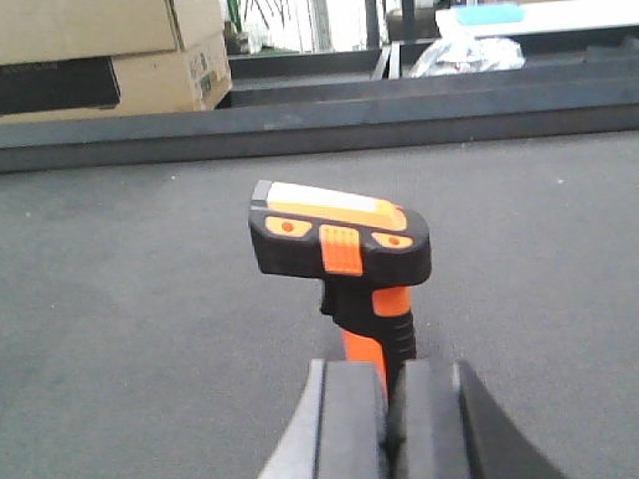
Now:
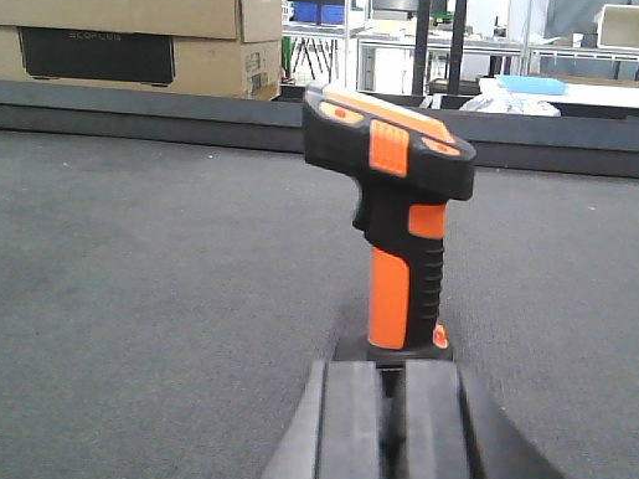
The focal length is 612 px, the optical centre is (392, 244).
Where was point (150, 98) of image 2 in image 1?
[102, 126]
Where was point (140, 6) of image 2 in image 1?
[70, 31]
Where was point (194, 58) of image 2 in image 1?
[137, 75]
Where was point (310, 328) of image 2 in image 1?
[299, 385]
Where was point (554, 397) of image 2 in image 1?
[538, 431]
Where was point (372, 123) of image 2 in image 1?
[321, 229]
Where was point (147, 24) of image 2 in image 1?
[80, 48]
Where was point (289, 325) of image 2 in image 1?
[278, 386]
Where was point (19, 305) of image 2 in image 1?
[12, 408]
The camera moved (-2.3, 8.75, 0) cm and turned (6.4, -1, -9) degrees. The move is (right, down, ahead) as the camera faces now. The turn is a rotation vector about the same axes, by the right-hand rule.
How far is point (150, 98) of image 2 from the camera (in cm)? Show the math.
Match in image 1: (102, 126)
Lens distortion: small
Without the rotation = (102, 126) rotated by (-6.4, 1, 9) degrees = (136, 154)
Disparity in y = 154 - 98 = 56 px
Pixels from centre = 154 - 244 = -90 px
Depth = (focal length * move down - pixels from centre * move ahead) / disparity = (612 * 8.75 - (-90) * 0) / 56 = (5355 - 0) / 56 = 5355 / 56 = 95.6 cm
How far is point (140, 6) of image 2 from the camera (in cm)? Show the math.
Match in image 1: (70, 31)
Lens distortion: small
Without the rotation = (70, 31) rotated by (-6.4, 1, 9) degrees = (125, 62)
Disparity in y = 62 - 6 = 56 px
Pixels from centre = 62 - 244 = -182 px
Depth = (focal length * move down - pixels from centre * move ahead) / disparity = (612 * 8.75 - (-182) * 0) / 56 = (5355 - 0) / 56 = 5355 / 56 = 95.6 cm
